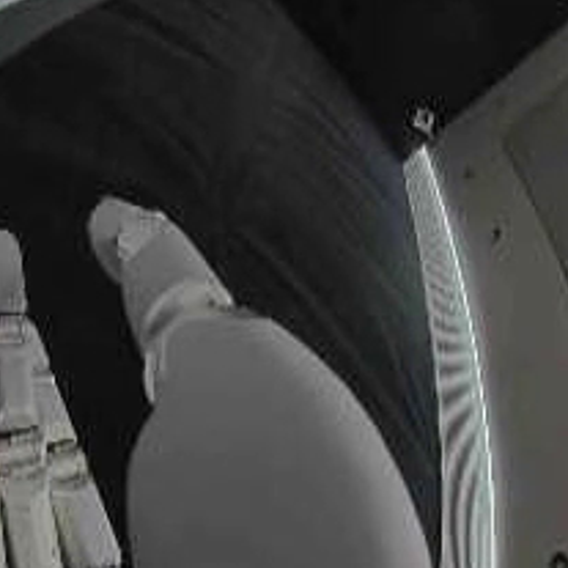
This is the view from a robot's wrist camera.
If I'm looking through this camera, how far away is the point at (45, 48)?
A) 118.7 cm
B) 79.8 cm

B

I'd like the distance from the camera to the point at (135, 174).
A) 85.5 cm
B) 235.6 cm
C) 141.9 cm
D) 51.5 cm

A

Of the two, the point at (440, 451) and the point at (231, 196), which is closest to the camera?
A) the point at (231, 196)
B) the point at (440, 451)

A

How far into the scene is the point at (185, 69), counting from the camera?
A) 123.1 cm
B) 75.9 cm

A

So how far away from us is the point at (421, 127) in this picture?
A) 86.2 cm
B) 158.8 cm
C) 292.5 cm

C

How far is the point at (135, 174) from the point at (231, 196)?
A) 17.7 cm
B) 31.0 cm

B

